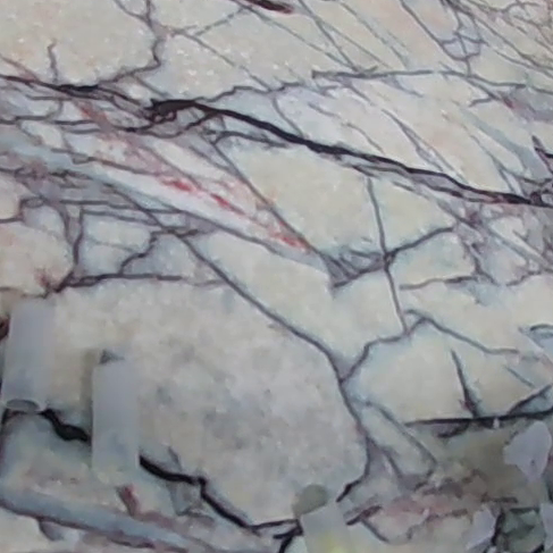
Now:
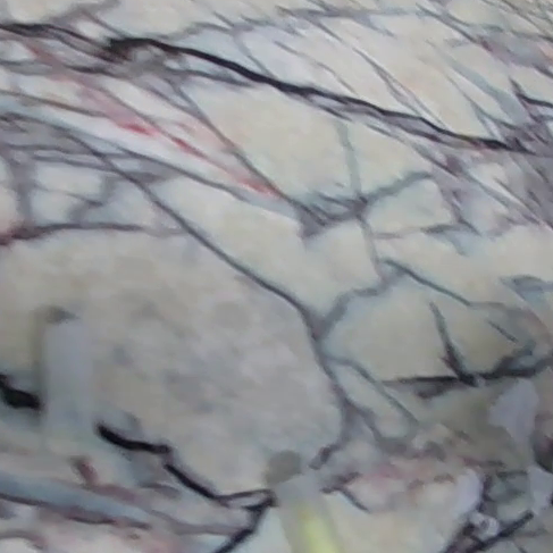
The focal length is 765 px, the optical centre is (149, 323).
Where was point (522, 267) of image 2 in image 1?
[539, 315]
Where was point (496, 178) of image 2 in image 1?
[515, 231]
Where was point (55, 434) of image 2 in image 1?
[101, 465]
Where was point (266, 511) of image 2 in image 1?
[293, 540]
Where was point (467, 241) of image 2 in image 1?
[486, 291]
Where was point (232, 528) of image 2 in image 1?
out of view
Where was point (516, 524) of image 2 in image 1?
out of view
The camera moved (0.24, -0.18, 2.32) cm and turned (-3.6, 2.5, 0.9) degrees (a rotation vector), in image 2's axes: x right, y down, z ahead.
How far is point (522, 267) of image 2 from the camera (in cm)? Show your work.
Same point in image 1: (539, 315)
Lens distortion: too large to triangulate
Depth by eye ≈ 33.0 cm
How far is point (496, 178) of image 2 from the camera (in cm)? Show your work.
Same point in image 1: (515, 231)
Lens distortion: too large to triangulate
Depth by eye ≈ 34.6 cm
